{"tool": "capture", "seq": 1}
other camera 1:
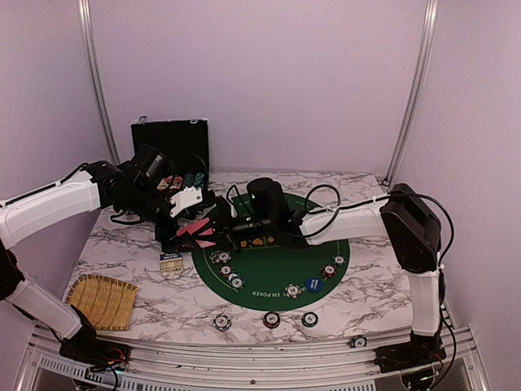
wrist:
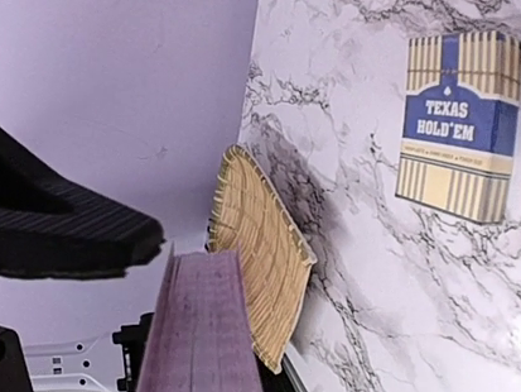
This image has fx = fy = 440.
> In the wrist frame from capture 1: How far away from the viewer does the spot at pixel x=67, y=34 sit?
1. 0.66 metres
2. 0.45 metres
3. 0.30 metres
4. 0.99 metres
2
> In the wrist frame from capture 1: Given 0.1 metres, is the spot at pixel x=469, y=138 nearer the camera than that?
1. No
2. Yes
1
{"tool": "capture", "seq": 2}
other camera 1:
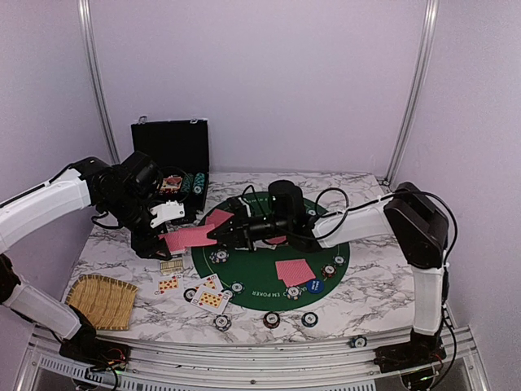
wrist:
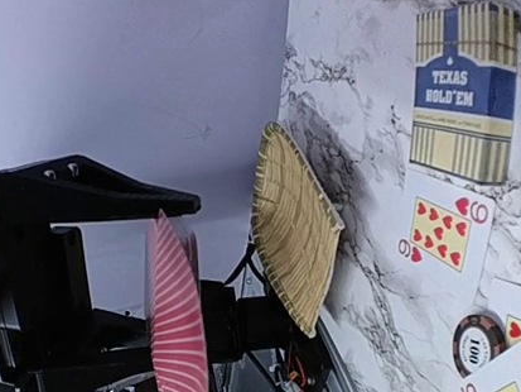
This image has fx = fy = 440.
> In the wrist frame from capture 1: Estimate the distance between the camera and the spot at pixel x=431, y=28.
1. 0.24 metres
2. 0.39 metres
1
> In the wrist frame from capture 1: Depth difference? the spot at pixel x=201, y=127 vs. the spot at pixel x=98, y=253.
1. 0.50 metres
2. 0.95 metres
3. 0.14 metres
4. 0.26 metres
1
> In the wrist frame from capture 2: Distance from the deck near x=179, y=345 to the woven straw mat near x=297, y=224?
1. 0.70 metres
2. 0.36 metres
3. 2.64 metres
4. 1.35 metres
2
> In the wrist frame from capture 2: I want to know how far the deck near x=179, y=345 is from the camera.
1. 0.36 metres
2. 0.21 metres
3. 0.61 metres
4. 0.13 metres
4
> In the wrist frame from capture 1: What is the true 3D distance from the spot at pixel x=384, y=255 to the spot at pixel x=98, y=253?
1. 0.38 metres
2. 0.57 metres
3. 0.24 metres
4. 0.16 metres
3
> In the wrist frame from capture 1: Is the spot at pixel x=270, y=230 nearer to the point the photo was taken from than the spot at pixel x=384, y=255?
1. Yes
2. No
2
